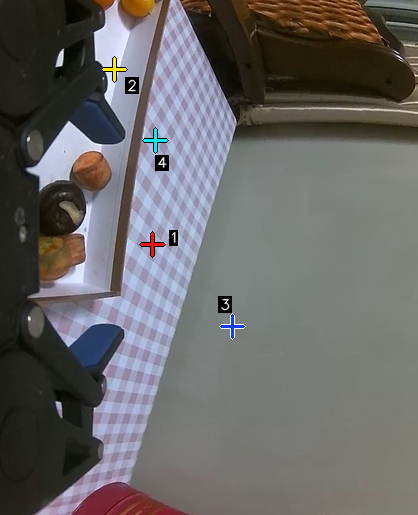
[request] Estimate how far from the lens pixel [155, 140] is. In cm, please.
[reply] 34.2
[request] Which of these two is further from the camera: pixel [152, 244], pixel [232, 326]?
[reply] pixel [232, 326]
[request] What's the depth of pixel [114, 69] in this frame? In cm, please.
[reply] 25.1
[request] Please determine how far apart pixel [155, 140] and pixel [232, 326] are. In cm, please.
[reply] 29.2
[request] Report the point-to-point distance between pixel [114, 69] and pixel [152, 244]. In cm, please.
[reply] 20.8
